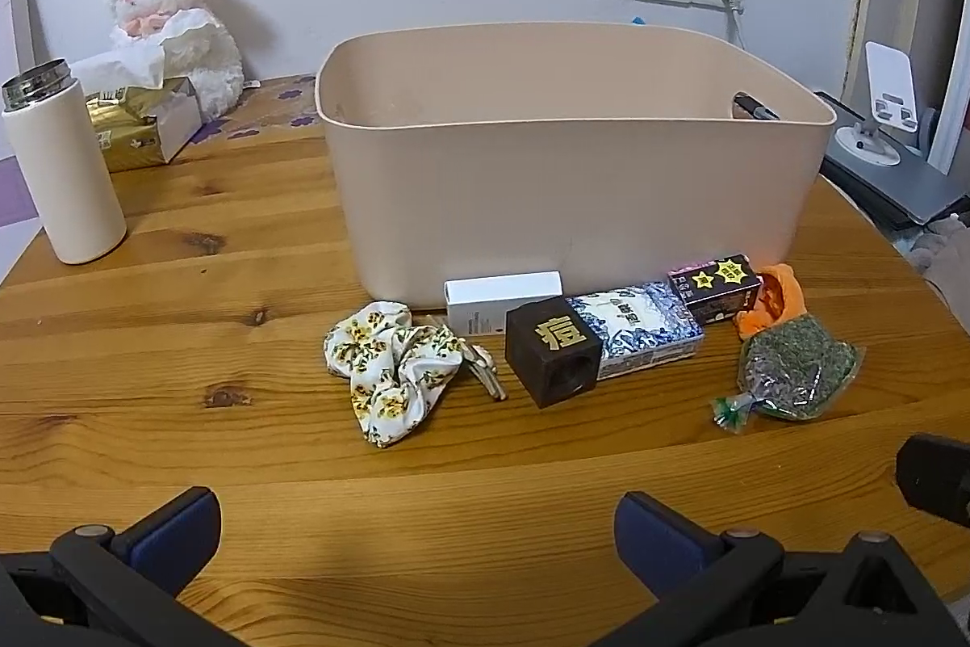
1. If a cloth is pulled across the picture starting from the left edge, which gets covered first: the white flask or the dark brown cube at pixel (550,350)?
The white flask.
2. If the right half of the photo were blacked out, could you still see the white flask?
Yes.
